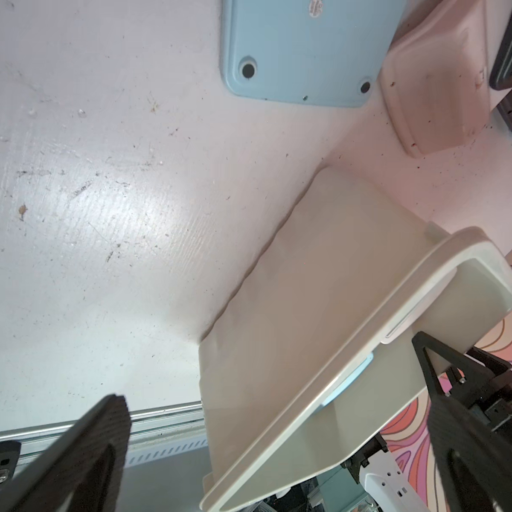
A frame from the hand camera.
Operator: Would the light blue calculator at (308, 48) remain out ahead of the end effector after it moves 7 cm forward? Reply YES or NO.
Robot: YES
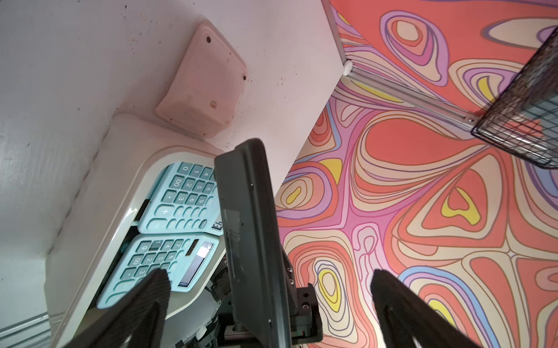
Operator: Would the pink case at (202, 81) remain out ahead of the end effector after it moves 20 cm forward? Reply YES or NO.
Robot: YES
